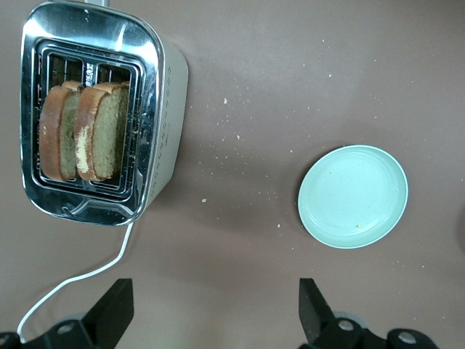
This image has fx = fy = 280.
1. If this photo were mirrored horizontally, on which side of the gripper would the toast slice at 62,101 appear, right or left? Answer in JSON.
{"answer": "right"}
2. Looking through the wrist camera, on which side of the gripper would you find the toaster at 89,43: left or right? Answer in JSON.
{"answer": "left"}
